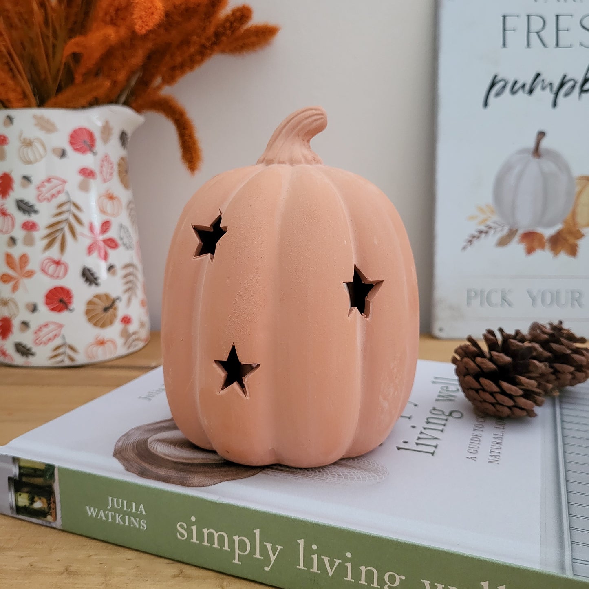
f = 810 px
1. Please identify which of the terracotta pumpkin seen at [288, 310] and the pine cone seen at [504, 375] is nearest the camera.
the terracotta pumpkin
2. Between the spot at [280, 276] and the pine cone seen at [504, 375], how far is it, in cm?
roughly 13.2 centimetres
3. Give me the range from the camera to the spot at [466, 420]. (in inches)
roughly 15.1 inches
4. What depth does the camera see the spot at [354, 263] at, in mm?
roughly 327 millimetres
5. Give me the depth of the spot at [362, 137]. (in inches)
roughly 22.5 inches
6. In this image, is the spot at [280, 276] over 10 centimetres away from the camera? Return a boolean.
true
